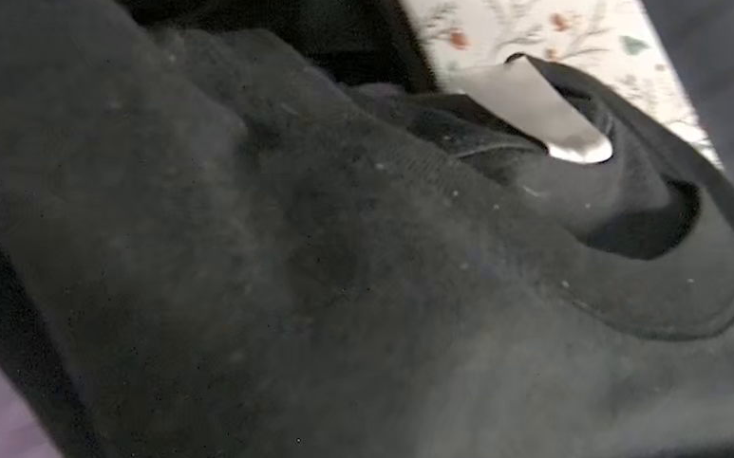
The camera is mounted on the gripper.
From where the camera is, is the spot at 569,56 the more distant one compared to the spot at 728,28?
No.
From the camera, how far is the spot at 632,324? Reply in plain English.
The depth of the spot at 632,324 is 5.7 inches.
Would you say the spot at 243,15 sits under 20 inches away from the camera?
Yes.
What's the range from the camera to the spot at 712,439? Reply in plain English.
From the lens, the spot at 712,439 is about 6.0 inches away.
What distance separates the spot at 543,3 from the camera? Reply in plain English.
From the viewpoint of this photo, the spot at 543,3 is 20.0 inches away.
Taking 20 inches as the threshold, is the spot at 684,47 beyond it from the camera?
Yes.
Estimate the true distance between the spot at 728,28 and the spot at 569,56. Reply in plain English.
From the spot at 728,28 to the spot at 569,56 it is 7.4 inches.
